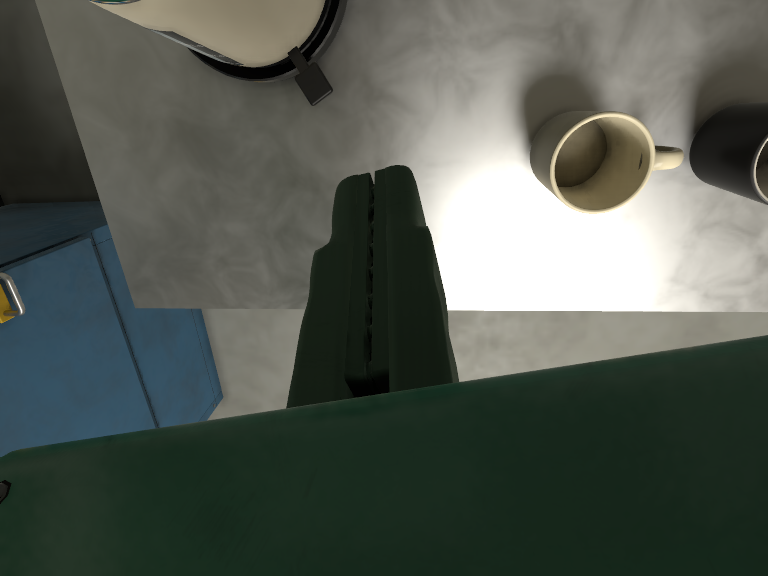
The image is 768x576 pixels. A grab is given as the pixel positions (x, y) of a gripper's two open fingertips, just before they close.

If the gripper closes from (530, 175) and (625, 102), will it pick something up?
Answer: Yes

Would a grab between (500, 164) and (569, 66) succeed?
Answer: No

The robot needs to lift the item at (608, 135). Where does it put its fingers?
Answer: [[545, 193], [592, 105]]

